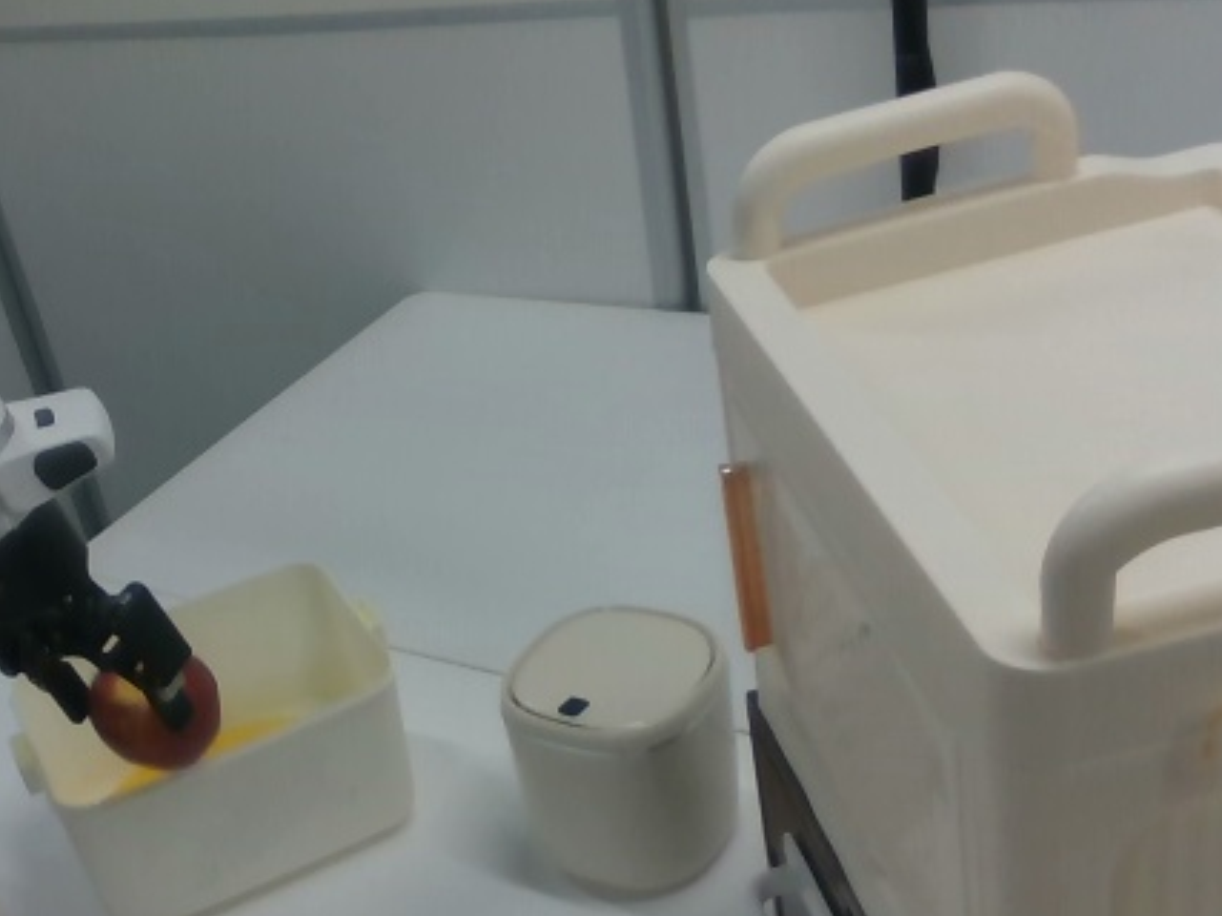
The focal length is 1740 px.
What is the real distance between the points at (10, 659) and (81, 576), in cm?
11.3
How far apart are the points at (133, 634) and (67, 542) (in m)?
0.064
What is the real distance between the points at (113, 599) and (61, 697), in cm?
12.3
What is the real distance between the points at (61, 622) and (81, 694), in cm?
10.1
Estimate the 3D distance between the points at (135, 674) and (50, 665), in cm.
9.1
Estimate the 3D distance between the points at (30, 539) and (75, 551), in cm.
3.5
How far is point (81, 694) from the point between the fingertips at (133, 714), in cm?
4.2
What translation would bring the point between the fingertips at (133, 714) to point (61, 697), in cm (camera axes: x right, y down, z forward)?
-4.6, -1.0, 0.7
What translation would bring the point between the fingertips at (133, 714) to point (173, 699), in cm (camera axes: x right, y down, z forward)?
3.0, -1.1, -4.8
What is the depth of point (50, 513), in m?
0.975
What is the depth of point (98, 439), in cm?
94.3
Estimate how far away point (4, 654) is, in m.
1.073
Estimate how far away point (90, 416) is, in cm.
95.2
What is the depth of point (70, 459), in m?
0.943
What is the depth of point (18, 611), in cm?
98.0
